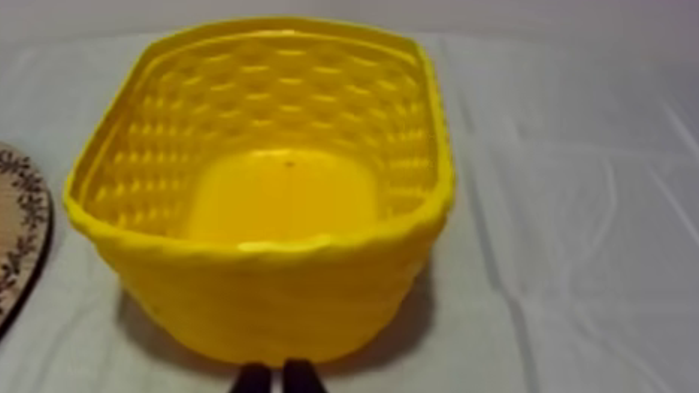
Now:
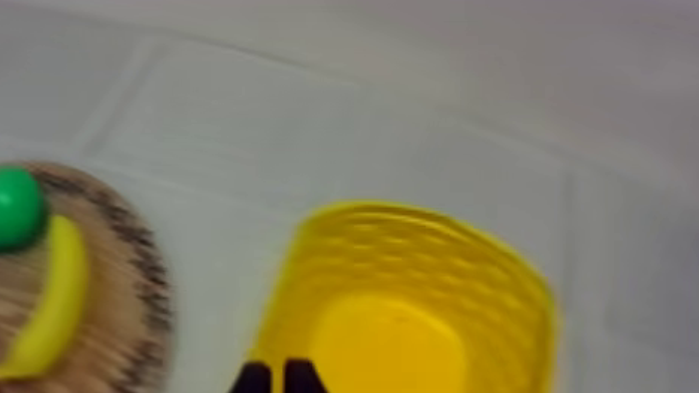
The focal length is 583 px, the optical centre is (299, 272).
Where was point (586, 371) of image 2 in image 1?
[518, 173]
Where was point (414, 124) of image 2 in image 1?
hidden
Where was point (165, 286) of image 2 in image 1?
[39, 190]
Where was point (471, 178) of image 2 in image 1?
hidden
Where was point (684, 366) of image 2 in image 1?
[632, 157]
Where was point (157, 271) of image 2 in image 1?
[34, 182]
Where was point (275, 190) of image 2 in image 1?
hidden
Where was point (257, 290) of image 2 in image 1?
hidden
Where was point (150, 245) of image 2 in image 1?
[27, 167]
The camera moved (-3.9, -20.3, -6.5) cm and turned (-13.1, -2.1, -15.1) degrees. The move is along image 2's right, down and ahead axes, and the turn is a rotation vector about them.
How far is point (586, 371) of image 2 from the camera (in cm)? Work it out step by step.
Match in image 1: (518, 173)
Lens distortion: too large to triangulate
Depth: about 45.3 cm
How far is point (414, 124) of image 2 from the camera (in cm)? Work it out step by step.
Match in image 1: hidden, so can't triangulate
Depth: about 56.7 cm
